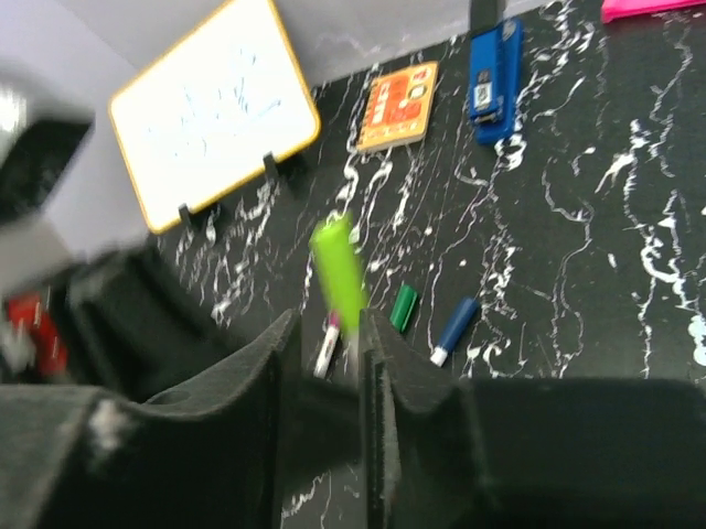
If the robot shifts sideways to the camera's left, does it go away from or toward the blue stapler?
away from
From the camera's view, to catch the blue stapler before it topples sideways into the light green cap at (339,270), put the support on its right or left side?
left
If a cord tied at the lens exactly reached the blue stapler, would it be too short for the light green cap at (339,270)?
no
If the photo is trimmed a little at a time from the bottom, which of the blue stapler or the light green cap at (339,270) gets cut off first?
the light green cap
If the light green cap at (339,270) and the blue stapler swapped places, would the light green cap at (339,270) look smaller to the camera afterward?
yes
